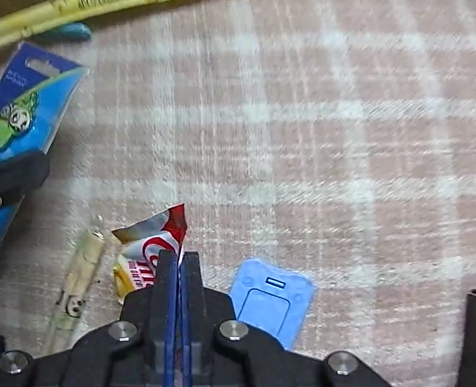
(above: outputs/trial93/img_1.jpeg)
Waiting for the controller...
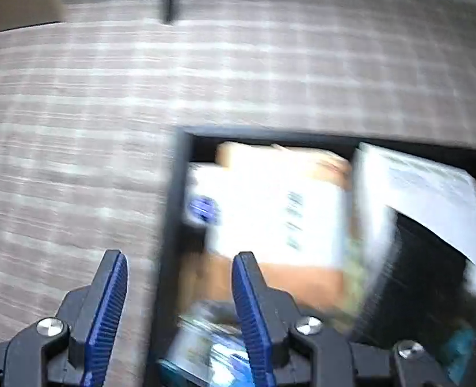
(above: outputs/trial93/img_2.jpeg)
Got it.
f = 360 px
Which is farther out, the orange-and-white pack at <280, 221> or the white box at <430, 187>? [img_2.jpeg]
The white box.
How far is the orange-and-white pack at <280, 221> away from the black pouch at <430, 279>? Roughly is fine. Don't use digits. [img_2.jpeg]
Four inches.
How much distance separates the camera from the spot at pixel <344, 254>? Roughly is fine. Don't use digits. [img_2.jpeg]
Eight inches.
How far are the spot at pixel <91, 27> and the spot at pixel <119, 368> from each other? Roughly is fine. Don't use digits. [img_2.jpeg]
Fifteen inches.
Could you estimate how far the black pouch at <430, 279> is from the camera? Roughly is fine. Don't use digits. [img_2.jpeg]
Seven inches.
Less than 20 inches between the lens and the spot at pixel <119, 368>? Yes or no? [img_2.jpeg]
Yes.
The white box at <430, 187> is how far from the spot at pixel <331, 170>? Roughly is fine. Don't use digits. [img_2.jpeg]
Four inches.
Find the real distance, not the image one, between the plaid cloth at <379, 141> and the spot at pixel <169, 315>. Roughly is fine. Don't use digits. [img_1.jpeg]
Six inches.
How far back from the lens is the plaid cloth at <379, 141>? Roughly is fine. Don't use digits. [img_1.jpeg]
Eight inches.
